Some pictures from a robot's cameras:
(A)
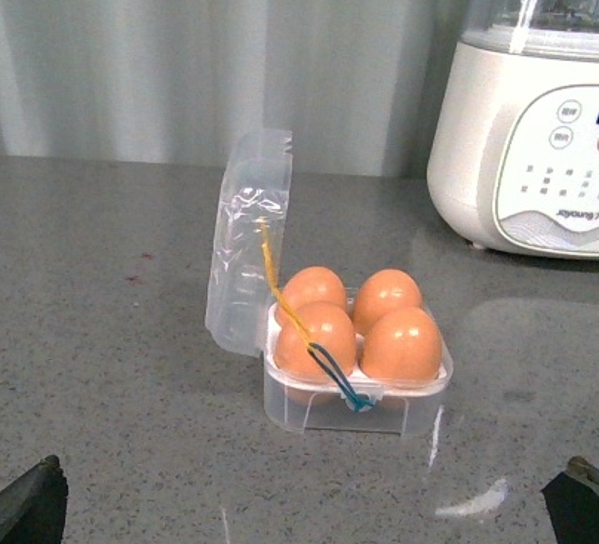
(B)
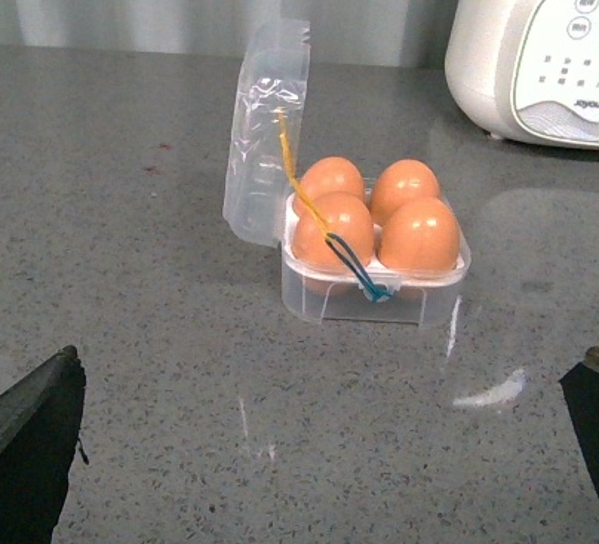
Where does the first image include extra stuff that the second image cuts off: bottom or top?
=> Top.
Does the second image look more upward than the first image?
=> No.
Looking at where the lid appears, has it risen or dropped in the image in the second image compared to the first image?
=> Risen.
